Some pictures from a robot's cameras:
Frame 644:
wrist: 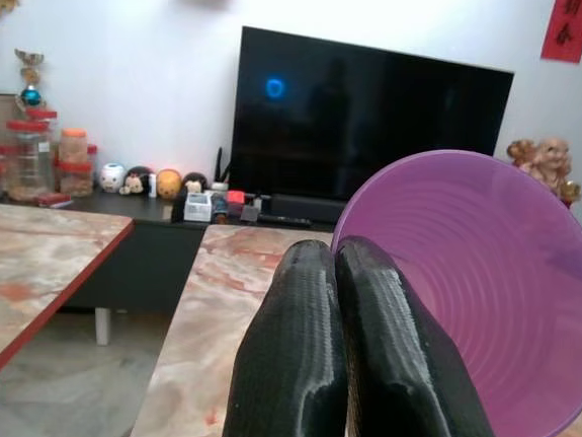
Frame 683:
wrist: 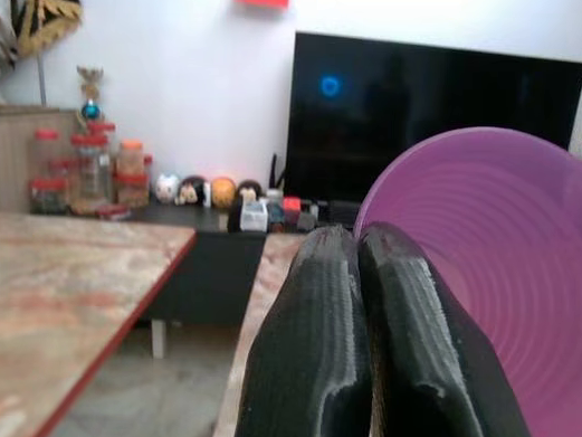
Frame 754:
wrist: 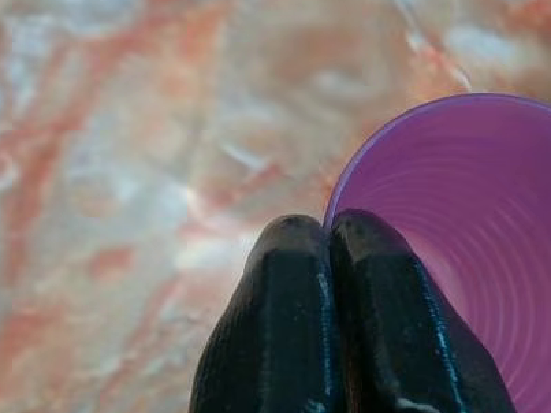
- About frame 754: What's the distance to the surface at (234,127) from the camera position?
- Looks like 32.1 cm.
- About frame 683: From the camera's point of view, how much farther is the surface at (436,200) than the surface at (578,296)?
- Something like 2.1 cm.
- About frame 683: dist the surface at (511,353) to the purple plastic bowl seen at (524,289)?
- That's roughly 2.0 cm.
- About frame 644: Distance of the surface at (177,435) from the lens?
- Roughly 32.9 cm from the viewpoint.
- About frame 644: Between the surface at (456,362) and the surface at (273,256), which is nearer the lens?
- The surface at (456,362).
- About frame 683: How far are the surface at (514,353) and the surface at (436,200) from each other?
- The distance is about 5.2 cm.
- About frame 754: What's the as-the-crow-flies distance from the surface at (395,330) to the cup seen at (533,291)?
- About 9.7 cm.
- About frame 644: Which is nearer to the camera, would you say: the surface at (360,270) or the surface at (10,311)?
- The surface at (360,270) is closest.
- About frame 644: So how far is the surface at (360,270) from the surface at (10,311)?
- Around 52.6 cm, point to point.
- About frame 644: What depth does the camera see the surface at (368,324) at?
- The depth is 6.4 cm.
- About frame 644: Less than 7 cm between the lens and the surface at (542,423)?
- no
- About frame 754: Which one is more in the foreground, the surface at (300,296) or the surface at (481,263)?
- Should be the surface at (300,296).
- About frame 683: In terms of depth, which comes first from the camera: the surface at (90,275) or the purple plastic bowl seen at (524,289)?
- It's the purple plastic bowl seen at (524,289).
